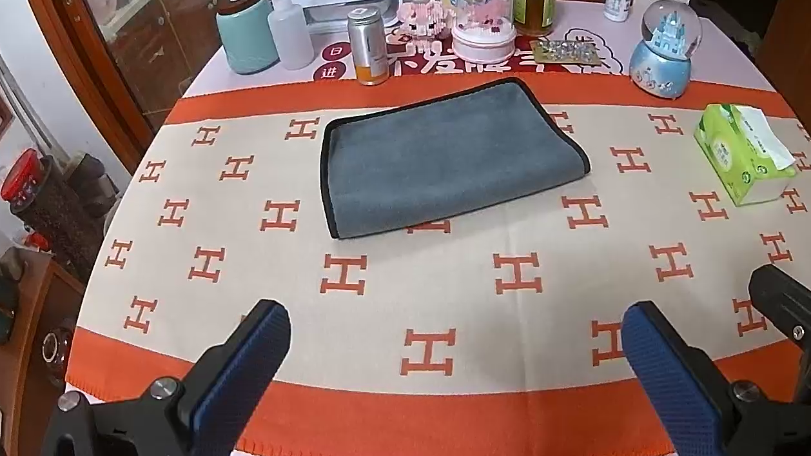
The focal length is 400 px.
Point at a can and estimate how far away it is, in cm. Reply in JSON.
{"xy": [367, 46], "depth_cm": 53.8}
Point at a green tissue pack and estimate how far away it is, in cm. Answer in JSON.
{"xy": [744, 152], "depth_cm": 40.2}
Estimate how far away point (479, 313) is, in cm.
36.1
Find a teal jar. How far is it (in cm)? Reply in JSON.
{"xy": [247, 33], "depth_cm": 57.4}
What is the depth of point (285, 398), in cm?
30.7
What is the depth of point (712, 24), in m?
0.75
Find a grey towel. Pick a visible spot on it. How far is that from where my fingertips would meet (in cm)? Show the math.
Where the fingertips would meet: at (450, 295), depth ≈ 13.1 cm
Grey towel: at (448, 158), depth ≈ 46.7 cm
Forward = object depth - fingertip depth = 46.7 - 13.1 = 33.6 cm
Right of the fingertips ≈ -0.3 cm
Down from the fingertips ≈ -7.4 cm
Distance = √(forward² + right² + down²) = √(33.6² + (-0.3)² + (-7.4)²) = 34.4 cm
